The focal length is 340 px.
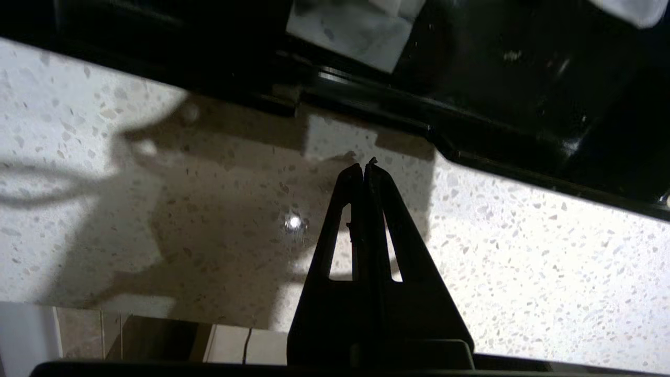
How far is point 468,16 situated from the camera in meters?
0.111

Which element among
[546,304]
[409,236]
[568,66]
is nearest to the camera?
[409,236]

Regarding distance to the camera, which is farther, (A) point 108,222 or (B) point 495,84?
(A) point 108,222

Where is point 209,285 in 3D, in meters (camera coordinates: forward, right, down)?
(0.171, -0.064, 0.045)

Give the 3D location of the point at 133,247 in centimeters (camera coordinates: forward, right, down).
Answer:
(15.6, -9.4, 2.4)

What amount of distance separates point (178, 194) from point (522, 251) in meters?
0.172

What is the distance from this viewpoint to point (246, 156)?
140 millimetres

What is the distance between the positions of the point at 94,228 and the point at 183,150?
5.8cm

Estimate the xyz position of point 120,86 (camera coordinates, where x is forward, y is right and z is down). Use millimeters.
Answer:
(122, -78, -39)

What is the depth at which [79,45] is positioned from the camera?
72 mm

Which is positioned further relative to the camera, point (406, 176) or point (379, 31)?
point (406, 176)

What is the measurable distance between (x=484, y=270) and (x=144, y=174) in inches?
6.78

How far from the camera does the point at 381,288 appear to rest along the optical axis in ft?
0.274

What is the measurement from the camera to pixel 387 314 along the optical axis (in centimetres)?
7.7

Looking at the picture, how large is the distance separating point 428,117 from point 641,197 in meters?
0.076

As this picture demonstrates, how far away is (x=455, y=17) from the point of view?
4.38 inches

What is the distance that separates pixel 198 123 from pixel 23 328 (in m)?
0.550

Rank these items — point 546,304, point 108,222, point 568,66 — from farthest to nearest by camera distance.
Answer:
point 546,304 → point 108,222 → point 568,66

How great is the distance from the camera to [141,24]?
4.06 inches

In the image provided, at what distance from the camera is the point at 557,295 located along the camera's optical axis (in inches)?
7.80

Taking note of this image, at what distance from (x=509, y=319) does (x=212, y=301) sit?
0.567 ft

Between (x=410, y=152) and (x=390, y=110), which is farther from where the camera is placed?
(x=410, y=152)

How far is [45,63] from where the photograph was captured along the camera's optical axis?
0.116 m
